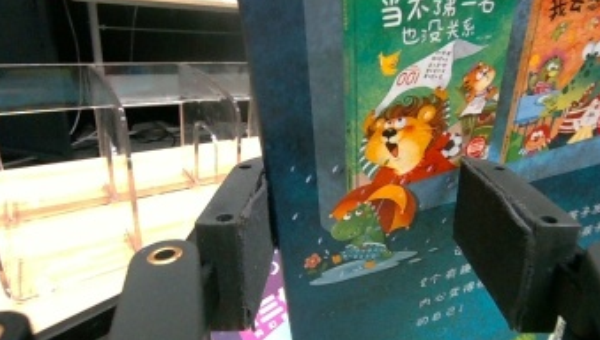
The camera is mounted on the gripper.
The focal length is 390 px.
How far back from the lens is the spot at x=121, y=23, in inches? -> Roughly 68.7 in
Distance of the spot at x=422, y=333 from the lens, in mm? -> Roughly 144 mm
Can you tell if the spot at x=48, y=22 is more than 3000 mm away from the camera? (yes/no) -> No
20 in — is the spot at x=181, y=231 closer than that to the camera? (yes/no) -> Yes
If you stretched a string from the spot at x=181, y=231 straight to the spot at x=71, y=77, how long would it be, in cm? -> Roughly 16.2 cm
